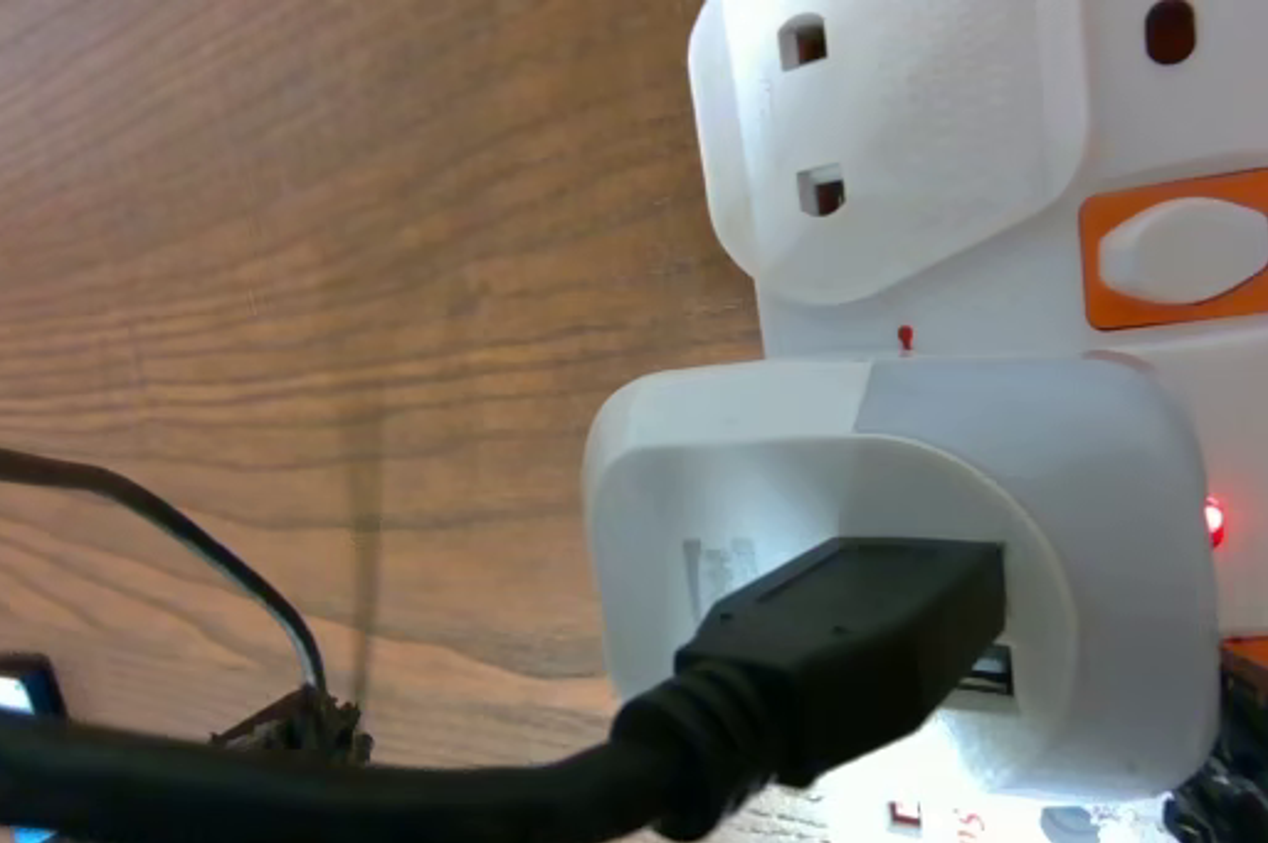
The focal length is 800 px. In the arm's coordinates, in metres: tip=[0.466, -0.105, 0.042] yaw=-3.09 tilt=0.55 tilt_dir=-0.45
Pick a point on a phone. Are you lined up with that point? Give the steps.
Phone: at (16, 686)
Where the gripper would land: (860, 589)
Error right in the picture ≈ -0.350 m
Error up in the picture ≈ -0.105 m
Picture right, in the arm's axes = (cos(yaw), sin(yaw)) = (cos(-3.09), sin(-3.09)) = (-0.999, -0.052)
Picture up, in the arm's axes = (-sin(yaw), cos(yaw)) = (0.052, -0.999)
Move = error right · picture right + error up · picture up = -0.350 · (-0.999, -0.052) + (-0.105) · (0.052, -0.999) = (0.344, 0.123) m
Target = tip + move = (0.466, -0.105) + (0.344, 0.123) = (0.810, 0.018) m
Distance to move = √(0.344² + 0.123²) = 0.365 m
Lined up (within 0.02 m)? 0.365 ≥ 0.02, so no
